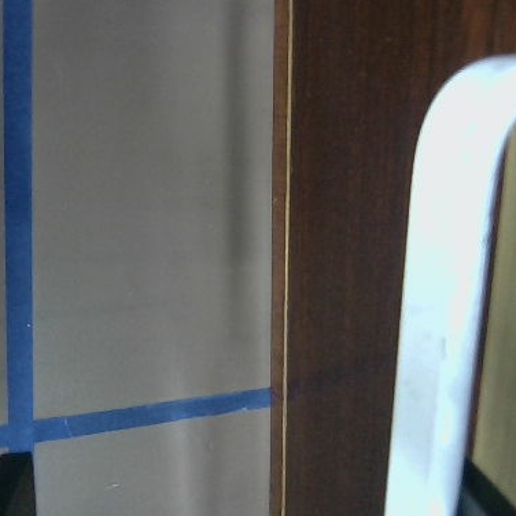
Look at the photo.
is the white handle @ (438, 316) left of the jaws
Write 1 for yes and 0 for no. 0
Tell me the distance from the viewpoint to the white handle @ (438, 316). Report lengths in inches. Approximately 4.8 in.
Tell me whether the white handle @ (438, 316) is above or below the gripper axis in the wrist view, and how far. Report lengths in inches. Around 1.8 in up, I think.
